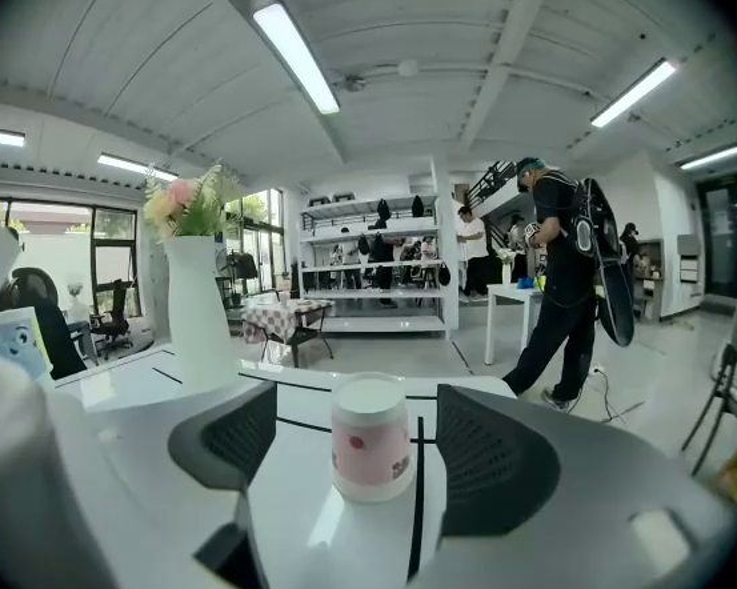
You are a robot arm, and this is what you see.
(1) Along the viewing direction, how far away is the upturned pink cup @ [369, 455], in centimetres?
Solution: ~11.4 centimetres
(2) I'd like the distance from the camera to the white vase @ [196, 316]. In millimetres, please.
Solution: ~227 millimetres
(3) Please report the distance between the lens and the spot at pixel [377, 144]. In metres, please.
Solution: ~2.715 metres
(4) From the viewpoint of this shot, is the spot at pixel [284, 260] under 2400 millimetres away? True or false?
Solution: False
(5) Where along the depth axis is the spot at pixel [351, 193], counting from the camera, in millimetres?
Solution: ~2695 millimetres
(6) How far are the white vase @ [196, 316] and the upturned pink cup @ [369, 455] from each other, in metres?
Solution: ~0.277 metres
